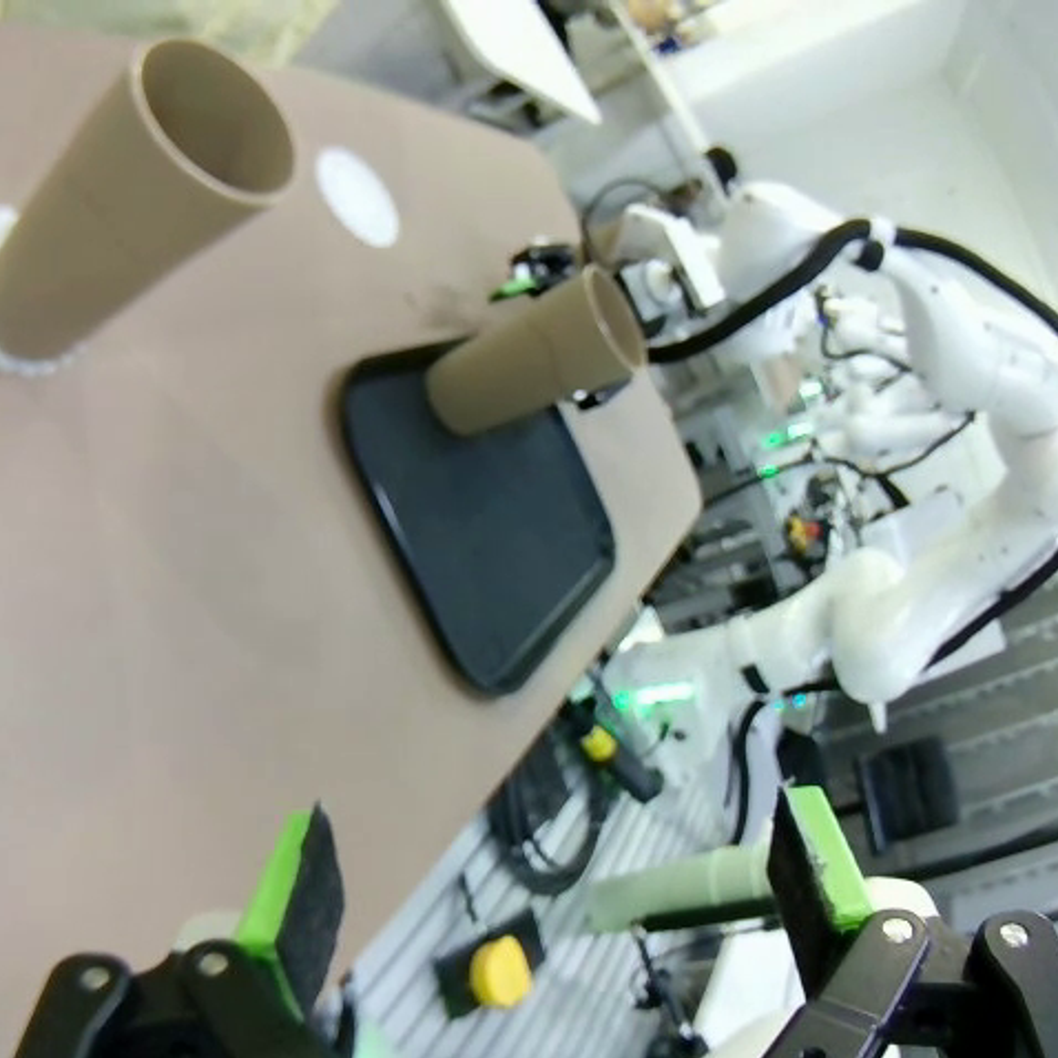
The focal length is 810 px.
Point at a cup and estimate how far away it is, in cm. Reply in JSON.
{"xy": [572, 341], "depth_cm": 55.3}
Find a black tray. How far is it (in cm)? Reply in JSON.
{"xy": [494, 521], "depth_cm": 65.8}
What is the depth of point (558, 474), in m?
0.786
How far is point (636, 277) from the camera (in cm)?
68.1
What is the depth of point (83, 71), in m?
0.416
